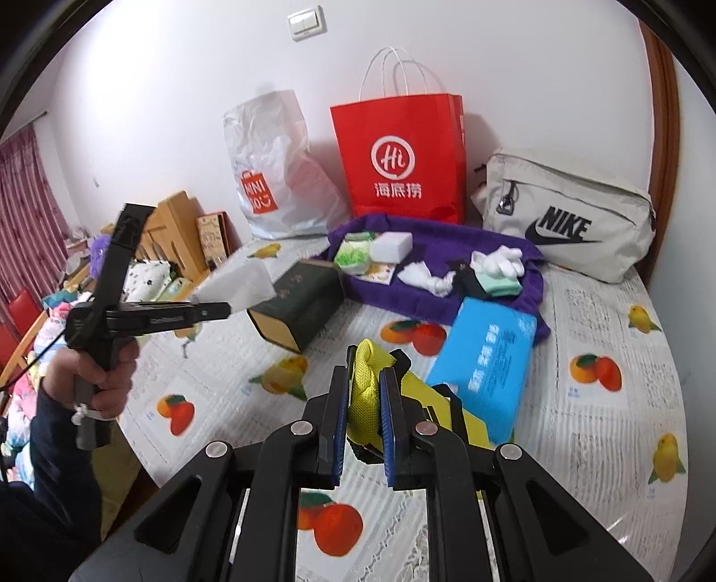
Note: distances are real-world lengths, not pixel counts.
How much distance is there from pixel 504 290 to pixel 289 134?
46.1cm

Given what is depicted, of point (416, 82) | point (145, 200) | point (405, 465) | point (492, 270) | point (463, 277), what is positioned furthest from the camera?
point (145, 200)

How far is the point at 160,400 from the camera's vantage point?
0.309 metres

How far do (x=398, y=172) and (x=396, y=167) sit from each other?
0.033 ft

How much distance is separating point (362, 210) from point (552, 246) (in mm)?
386

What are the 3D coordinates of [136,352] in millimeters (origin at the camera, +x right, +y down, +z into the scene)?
(-203, 42, 181)

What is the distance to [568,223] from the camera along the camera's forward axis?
0.346 m

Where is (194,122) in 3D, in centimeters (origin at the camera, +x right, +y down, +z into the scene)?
(-57.7, -61.9, 65.3)

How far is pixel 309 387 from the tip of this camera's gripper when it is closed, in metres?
0.198

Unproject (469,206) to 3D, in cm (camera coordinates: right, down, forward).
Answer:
(22.4, -20.9, 53.0)

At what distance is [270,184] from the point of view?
0.486 meters

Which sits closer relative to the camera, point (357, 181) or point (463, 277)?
point (463, 277)

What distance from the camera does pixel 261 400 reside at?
0.299 m

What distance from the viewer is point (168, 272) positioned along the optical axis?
1085 mm

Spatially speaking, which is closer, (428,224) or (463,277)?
(463,277)

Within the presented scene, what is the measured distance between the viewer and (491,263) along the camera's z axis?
1.169ft

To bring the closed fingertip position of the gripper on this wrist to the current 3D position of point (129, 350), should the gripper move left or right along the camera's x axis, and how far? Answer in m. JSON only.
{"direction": "left", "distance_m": 0.204}

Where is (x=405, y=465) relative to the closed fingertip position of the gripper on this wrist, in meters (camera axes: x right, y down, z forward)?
(0.010, 0.006, -0.066)

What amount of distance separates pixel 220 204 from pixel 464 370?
0.967 m

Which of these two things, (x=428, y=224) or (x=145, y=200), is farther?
(x=145, y=200)

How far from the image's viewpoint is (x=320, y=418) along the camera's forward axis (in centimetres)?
8.0

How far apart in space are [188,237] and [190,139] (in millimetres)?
381

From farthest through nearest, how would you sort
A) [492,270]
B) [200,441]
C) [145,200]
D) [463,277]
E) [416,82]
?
[145,200]
[416,82]
[463,277]
[492,270]
[200,441]

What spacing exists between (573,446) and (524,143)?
1.796 feet

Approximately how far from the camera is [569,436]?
19.8 centimetres

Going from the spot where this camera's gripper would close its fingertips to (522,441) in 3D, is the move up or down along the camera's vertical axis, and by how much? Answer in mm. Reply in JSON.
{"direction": "down", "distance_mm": 96}

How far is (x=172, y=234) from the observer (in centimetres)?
88.0
